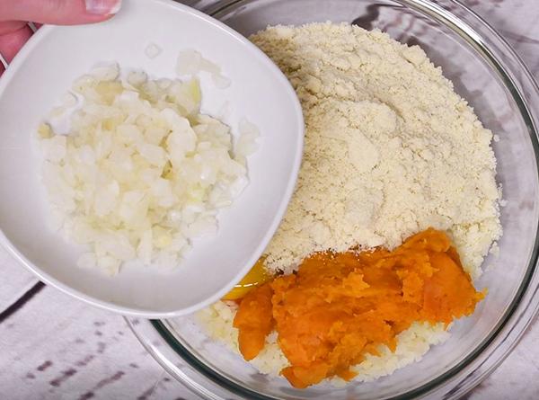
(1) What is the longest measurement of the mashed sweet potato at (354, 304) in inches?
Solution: 4.4 in
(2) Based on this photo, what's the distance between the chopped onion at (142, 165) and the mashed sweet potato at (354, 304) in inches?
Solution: 4.7 in
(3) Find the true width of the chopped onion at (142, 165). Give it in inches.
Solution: 3.6 in
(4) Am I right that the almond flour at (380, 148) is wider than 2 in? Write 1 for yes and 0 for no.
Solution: 1
